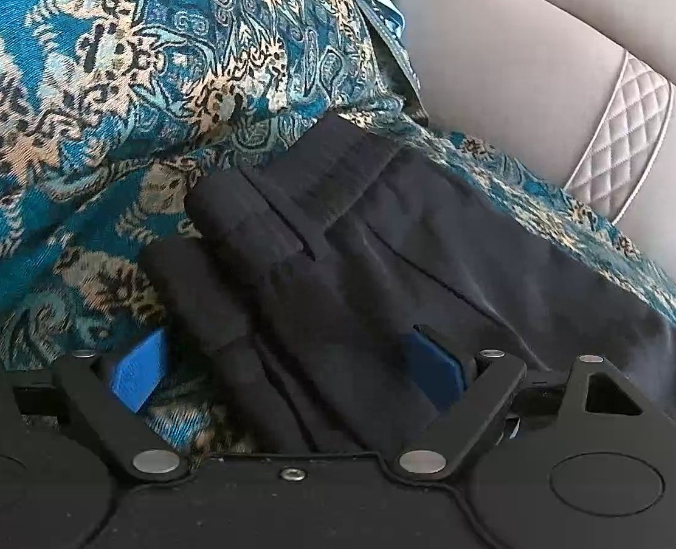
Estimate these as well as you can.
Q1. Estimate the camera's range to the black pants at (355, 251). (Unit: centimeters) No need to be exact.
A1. 19 cm

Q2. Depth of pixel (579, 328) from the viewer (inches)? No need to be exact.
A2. 9 in

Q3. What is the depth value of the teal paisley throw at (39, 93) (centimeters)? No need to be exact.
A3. 15 cm

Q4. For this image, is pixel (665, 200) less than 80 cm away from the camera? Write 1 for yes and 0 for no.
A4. 1

